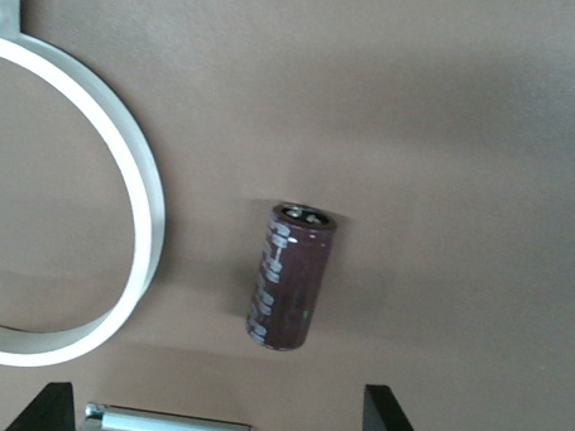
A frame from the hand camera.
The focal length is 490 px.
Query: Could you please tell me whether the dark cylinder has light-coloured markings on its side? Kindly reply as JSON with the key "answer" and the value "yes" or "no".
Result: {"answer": "yes"}
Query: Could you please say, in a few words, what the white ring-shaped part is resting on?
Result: A flat brownish surface
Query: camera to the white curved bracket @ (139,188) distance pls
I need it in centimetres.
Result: 21.0 centimetres
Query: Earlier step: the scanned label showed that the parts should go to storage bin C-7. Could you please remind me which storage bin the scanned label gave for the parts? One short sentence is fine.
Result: The label gave storage bin C-7.
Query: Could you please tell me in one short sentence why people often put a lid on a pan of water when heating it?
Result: A lid traps heat so the water boils faster.
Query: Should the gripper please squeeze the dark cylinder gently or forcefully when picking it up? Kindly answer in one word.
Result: Gently
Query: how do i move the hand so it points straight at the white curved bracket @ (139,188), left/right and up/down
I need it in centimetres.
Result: 3.7 centimetres left and 7.3 centimetres up
